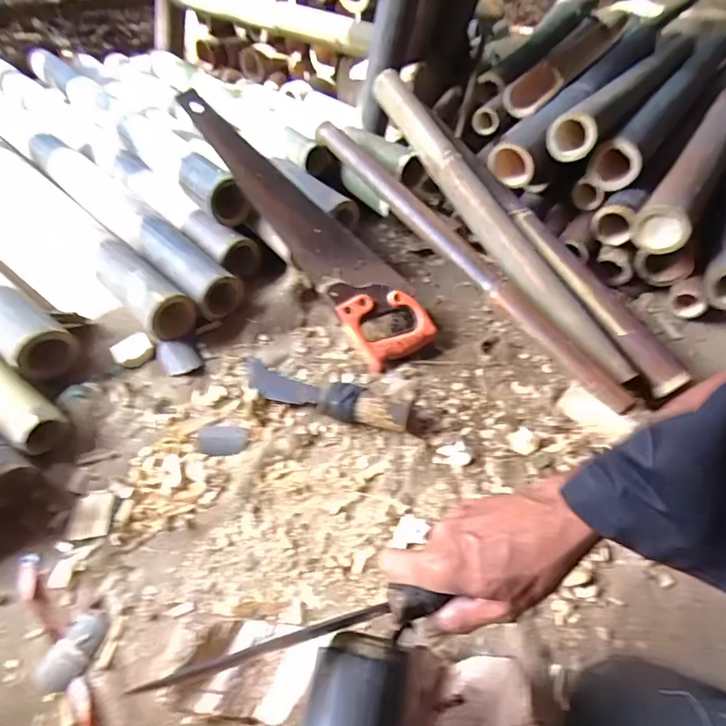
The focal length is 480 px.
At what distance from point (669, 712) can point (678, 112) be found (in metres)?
0.94

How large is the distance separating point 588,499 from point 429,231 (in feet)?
1.65

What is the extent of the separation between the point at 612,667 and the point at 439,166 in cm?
68.7

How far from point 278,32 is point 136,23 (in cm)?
169.0

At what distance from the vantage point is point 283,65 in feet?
4.25

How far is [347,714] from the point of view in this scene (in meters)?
0.33

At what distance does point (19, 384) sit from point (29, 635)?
273mm

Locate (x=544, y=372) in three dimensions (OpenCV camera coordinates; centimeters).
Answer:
(25.9, 1.3, 68.7)

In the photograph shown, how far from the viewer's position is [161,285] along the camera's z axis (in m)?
0.66

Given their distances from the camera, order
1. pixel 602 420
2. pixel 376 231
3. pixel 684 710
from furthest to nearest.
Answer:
pixel 376 231, pixel 602 420, pixel 684 710

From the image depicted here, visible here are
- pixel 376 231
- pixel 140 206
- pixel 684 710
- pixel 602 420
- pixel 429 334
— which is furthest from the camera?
pixel 376 231

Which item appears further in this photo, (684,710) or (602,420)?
(602,420)

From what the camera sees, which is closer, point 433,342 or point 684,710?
point 684,710

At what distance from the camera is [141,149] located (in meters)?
0.86

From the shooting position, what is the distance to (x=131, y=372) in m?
0.64

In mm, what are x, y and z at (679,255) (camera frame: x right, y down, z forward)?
(493, -168, 752)

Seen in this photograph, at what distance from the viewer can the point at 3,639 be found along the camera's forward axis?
1.435 feet

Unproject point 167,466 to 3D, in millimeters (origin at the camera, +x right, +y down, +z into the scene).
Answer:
(-224, 119, 553)

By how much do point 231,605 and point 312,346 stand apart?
34.9cm

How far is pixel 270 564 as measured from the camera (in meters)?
0.50

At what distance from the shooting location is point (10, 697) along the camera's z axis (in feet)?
1.35

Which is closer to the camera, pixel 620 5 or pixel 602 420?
pixel 602 420

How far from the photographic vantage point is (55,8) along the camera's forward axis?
6.851 feet
